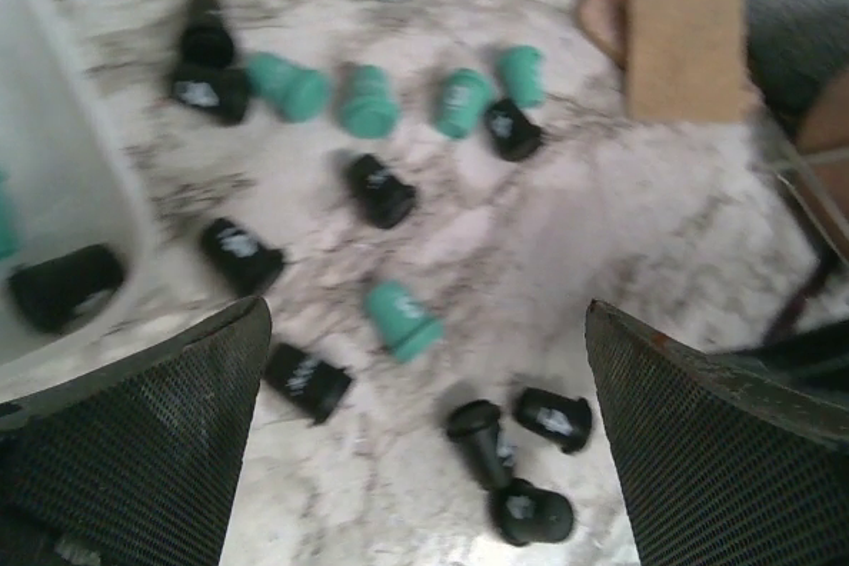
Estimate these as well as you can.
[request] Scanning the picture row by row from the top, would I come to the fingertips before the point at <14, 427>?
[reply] yes
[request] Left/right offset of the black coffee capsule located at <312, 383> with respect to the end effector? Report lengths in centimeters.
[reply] left: 5.3 cm
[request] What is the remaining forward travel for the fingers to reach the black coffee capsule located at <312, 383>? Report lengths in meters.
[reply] 0.043 m
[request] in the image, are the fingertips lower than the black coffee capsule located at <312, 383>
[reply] no
